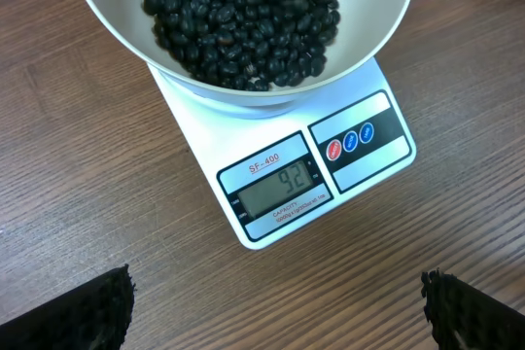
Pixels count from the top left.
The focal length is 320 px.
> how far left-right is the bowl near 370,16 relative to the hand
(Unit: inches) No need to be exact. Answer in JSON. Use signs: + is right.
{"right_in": 2}
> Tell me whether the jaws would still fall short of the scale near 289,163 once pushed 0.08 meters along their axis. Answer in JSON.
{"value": true}
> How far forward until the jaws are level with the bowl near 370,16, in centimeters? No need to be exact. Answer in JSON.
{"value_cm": 13}
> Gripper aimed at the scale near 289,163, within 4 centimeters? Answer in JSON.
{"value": true}
